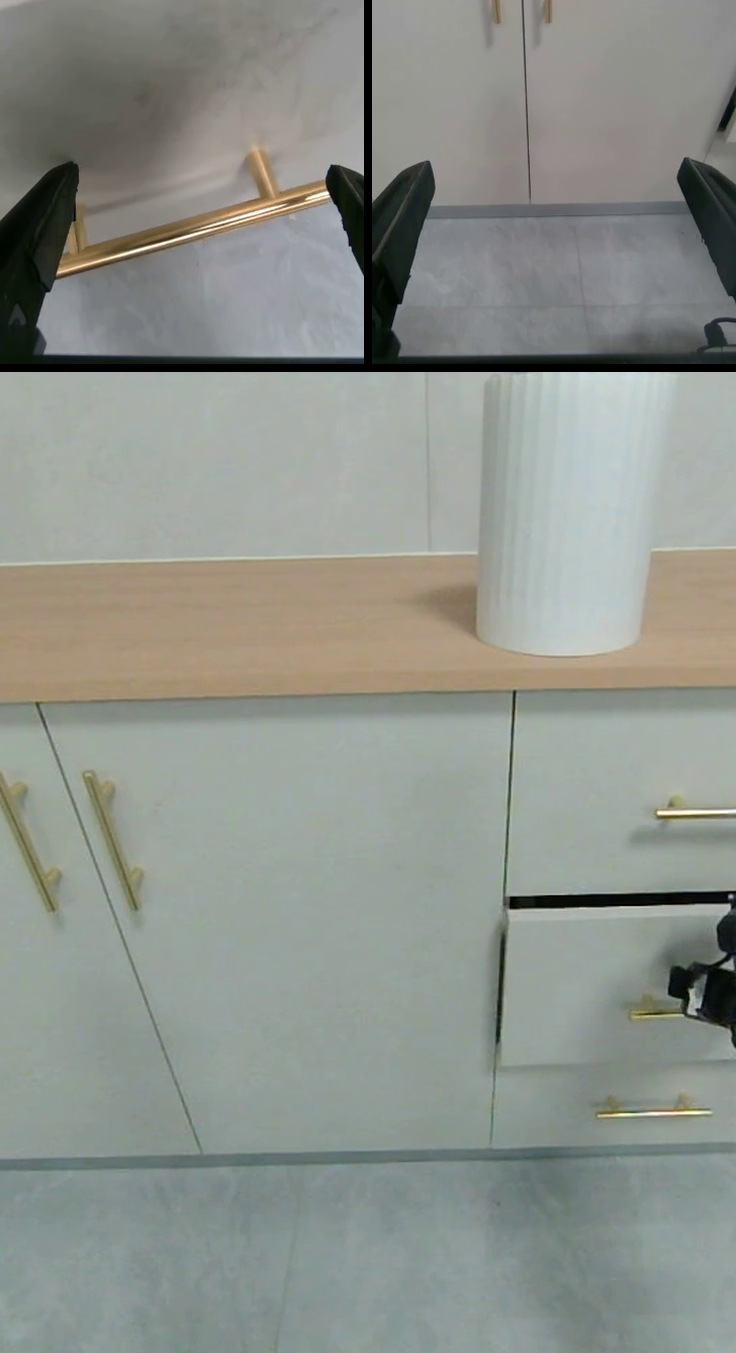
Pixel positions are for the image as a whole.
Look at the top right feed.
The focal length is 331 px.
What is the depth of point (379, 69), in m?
0.598
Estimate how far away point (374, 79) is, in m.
0.613
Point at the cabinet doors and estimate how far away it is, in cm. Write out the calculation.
Position in the image: (617, 91)
Opposite edges: (528, 101), (726, 101)
Size in the image = 726 − 528 = 198 px
Actual size ≈ 39.2 cm
Distance from the camera = focal length × actual size / size in the image = 331 × 39.2 / 198 = 65.5 cm
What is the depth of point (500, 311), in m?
0.781
